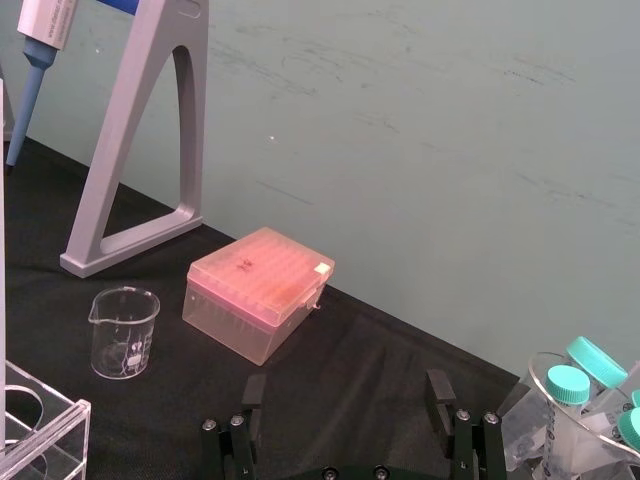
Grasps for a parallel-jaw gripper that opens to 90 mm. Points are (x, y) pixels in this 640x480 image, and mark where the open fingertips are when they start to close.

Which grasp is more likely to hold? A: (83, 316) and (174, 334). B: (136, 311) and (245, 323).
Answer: A

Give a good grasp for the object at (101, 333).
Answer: [[69, 337], [171, 338]]

